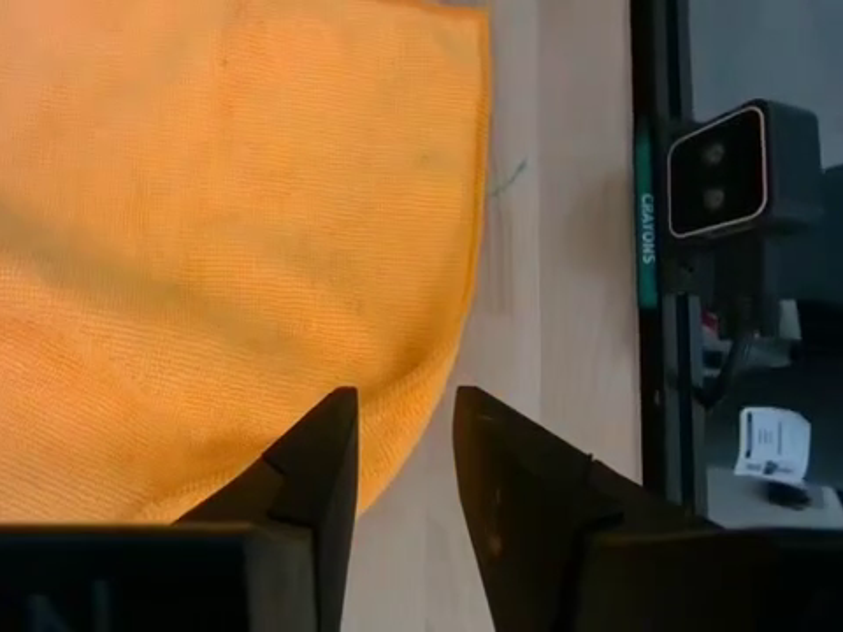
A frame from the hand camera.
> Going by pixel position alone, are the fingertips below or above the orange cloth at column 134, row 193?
below
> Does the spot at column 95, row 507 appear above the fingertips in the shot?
no
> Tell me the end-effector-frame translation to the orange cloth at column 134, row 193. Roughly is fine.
9 centimeters to the left, 3 centimeters up, 12 centimeters forward
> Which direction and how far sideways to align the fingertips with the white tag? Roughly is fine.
17 centimeters to the right
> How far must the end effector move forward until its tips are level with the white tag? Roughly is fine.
12 centimeters
